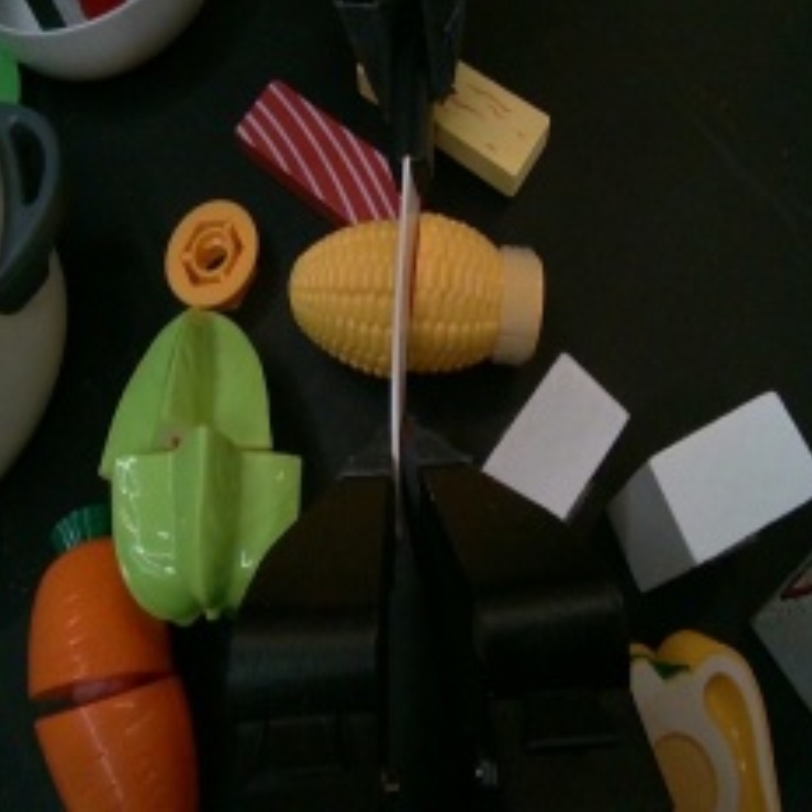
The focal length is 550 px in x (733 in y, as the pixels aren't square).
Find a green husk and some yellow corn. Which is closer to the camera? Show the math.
Green husk: at (180, 495), depth: about 13.4 cm
Yellow corn: at (463, 295), depth: about 15.8 cm
Depths: 13.4 < 15.8
Closer to the camera: green husk
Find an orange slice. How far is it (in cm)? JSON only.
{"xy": [222, 257], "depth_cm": 20.3}
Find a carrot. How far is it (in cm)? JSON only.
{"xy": [89, 670], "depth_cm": 13.4}
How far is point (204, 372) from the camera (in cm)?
15.6
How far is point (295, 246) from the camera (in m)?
0.206
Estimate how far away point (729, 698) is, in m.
0.129
